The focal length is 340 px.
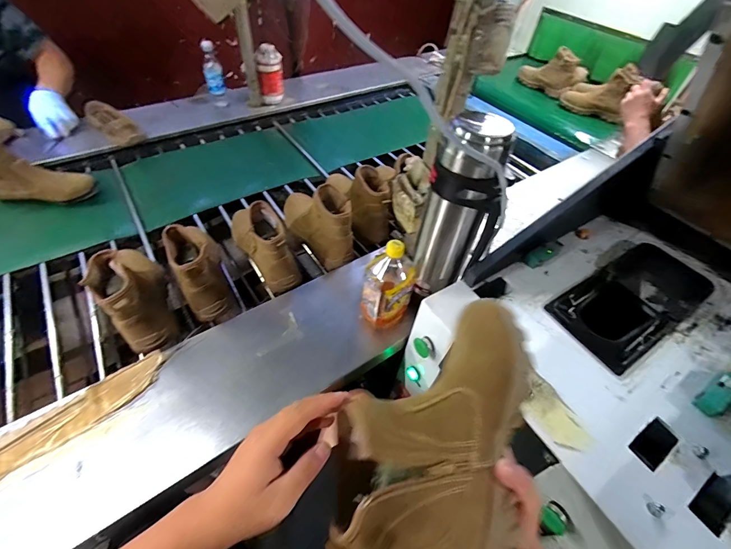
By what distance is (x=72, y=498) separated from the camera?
20.36 inches

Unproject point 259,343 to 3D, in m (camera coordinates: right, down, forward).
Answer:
(-0.217, 0.142, 0.695)

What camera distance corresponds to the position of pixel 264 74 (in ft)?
4.469

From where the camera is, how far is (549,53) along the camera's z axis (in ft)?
6.998

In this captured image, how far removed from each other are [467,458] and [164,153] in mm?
1416

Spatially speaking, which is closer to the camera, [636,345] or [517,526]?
[517,526]

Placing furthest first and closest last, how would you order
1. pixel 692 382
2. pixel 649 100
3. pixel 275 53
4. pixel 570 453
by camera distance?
pixel 275 53
pixel 649 100
pixel 692 382
pixel 570 453

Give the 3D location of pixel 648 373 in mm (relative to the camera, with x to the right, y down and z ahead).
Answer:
(454, 159, 544)

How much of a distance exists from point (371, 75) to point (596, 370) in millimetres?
1644

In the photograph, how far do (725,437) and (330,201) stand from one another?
82.8 cm

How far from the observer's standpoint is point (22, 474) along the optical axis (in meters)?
0.536

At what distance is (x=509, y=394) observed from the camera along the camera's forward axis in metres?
0.343

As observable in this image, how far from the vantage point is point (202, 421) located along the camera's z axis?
1.968ft

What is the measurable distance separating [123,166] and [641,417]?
1.560 meters

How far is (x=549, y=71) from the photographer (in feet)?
5.724

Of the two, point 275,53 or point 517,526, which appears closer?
point 517,526

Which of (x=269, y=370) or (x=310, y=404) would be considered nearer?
(x=310, y=404)

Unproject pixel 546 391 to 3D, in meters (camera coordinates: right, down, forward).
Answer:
(0.273, 0.176, 0.510)

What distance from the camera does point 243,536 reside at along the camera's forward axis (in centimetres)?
26.9

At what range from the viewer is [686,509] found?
16.95 inches

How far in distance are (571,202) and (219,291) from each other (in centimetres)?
73.6

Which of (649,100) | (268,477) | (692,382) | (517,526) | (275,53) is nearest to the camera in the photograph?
(268,477)

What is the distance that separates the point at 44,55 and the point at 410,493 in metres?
2.221
